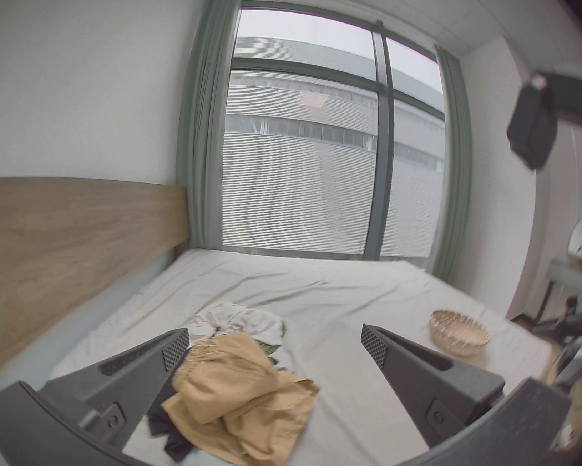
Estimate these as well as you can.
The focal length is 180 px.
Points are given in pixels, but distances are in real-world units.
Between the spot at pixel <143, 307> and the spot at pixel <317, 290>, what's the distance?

~80.4 cm

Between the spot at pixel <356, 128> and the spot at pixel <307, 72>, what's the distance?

~67.2 cm

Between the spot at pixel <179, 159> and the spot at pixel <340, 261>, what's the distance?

~149.5 cm

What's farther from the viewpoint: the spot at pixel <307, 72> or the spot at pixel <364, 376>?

the spot at pixel <307, 72>

